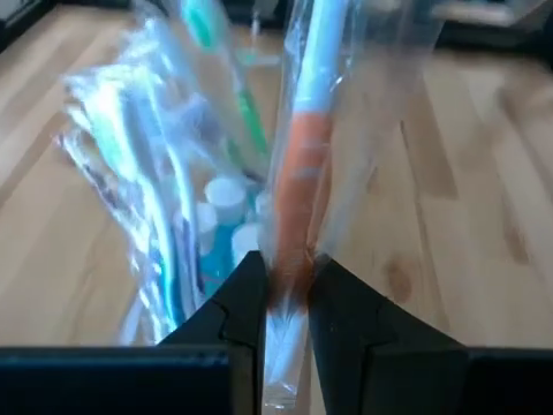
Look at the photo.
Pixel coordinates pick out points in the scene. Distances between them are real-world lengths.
- distance the point at [48, 127] and the point at [387, 248]
- Approx. 35.9cm.
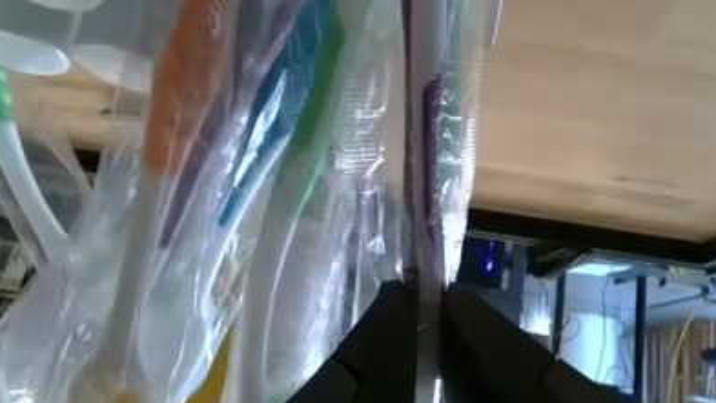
- distance the point at [704, 146] and the point at [695, 10]
- Approx. 12.6cm.
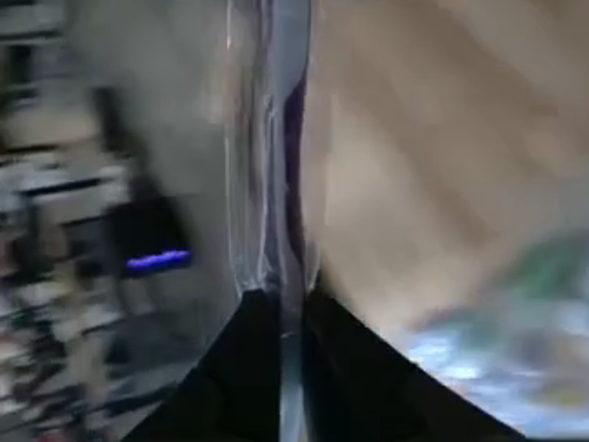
- distance the point at [153, 173] and the point at [328, 277]
- Approx. 320.1cm.
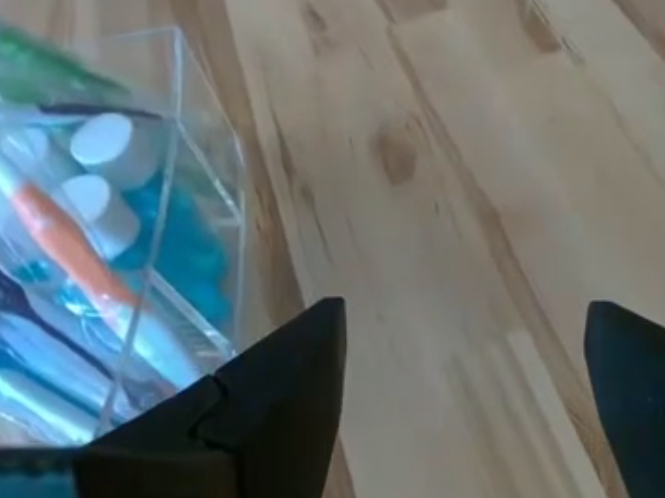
- distance the point at [515, 97] and the point at [464, 89]
- Approx. 2.9cm.
